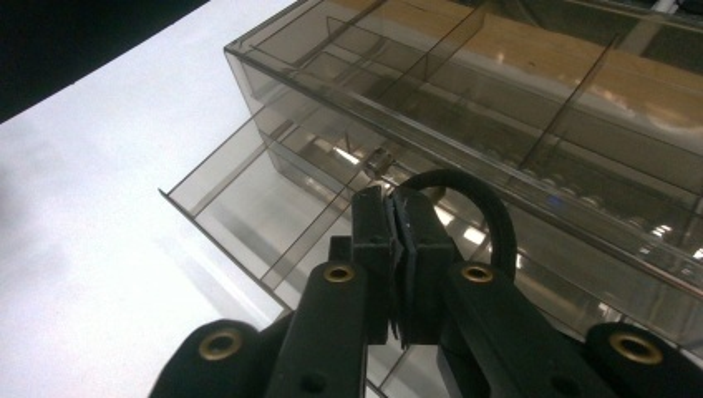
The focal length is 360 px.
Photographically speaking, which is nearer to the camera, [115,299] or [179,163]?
[115,299]

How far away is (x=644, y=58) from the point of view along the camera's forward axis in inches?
6.57

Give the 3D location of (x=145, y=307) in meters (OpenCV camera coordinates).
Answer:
(-0.129, 0.068, 0.225)

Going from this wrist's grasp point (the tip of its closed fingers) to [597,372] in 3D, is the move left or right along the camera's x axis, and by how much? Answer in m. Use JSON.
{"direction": "right", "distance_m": 0.029}

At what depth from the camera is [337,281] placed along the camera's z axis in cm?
7.0

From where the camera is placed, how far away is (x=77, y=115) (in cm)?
34.3

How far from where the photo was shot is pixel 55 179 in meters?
0.30

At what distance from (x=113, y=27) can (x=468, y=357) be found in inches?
23.22

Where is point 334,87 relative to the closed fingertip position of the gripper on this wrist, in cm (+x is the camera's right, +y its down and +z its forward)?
(-1.6, -5.6, 4.9)

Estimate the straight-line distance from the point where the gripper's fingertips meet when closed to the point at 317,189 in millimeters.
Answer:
149

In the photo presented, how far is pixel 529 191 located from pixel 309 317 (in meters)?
0.09

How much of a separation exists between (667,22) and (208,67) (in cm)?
35.3

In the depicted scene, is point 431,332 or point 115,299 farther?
point 115,299

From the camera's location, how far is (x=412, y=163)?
0.480 feet

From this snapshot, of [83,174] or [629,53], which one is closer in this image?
[629,53]

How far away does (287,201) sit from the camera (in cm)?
25.8

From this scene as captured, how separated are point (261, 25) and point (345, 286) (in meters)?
0.17

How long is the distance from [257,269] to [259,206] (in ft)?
0.16

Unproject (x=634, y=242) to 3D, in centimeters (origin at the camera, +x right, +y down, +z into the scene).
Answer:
(8.3, 1.3, 10.5)

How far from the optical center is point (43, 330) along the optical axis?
0.733 feet

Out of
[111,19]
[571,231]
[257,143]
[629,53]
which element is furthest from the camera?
[111,19]

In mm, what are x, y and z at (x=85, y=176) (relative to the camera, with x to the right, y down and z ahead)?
(-219, -18, 295)

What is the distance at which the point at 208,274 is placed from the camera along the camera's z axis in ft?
0.76

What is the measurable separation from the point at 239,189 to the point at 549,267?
0.685 ft

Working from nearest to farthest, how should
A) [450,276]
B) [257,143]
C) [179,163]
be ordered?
[450,276]
[257,143]
[179,163]

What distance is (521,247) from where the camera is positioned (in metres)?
0.14

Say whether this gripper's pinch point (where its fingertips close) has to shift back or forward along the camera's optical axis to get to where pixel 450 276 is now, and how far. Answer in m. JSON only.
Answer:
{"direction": "back", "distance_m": 0.041}
